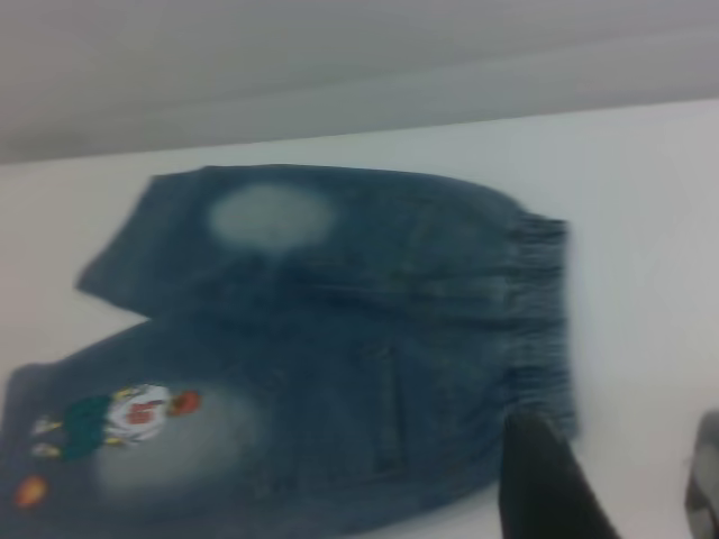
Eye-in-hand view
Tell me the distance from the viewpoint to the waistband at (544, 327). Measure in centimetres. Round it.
53
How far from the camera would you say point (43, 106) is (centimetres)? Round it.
94
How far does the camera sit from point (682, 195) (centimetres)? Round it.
59
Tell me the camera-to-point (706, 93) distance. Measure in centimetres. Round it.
70
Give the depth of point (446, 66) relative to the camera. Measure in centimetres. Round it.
75
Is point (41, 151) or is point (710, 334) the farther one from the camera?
point (41, 151)
